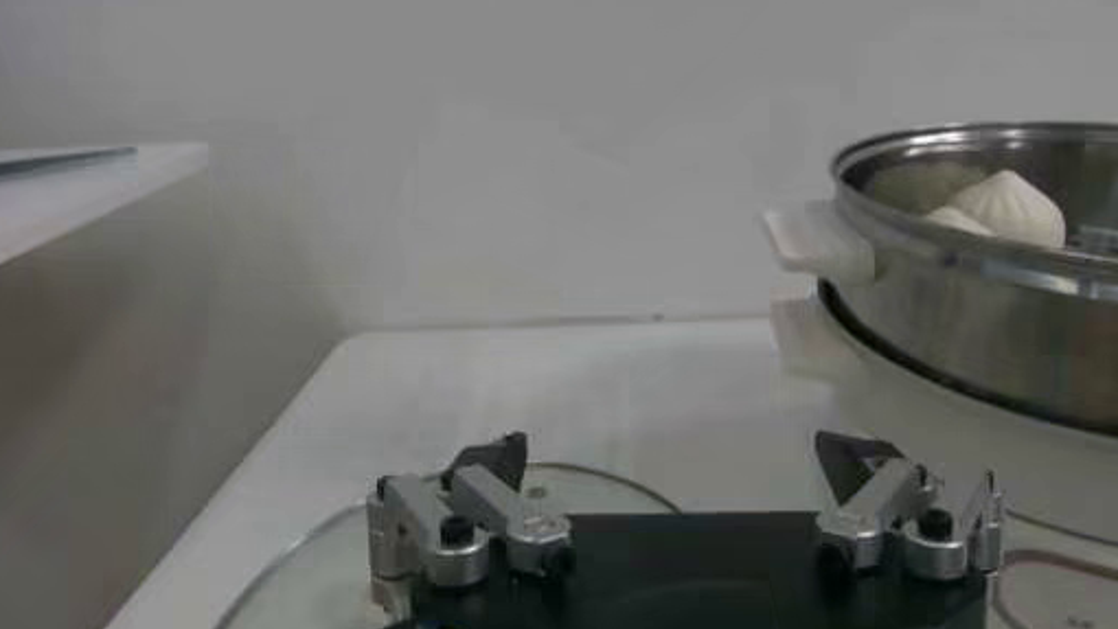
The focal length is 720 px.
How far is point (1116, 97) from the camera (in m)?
0.66
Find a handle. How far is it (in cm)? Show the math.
Location: (820, 248)
Opposite edges: (772, 243), (871, 243)
Size in the image = 871 - 772 = 99 px
Physical size ≈ 4.9 cm
Depth = focal length · physical size / size in the image = 720 · 4.9 / 99 = 35.6 cm
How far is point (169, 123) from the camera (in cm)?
66.3
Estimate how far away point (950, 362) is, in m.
0.32
